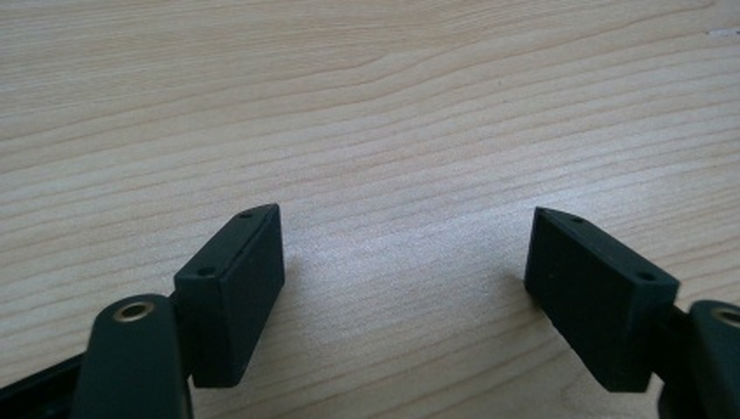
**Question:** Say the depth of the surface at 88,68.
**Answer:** Its depth is about 0.148 m.

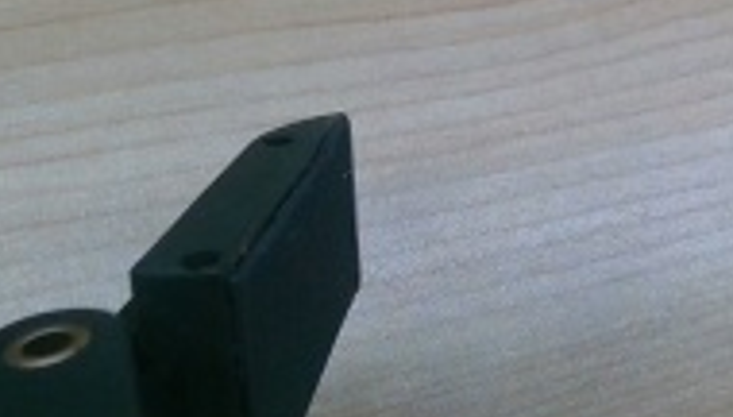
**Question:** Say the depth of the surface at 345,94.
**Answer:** Its depth is about 0.151 m.

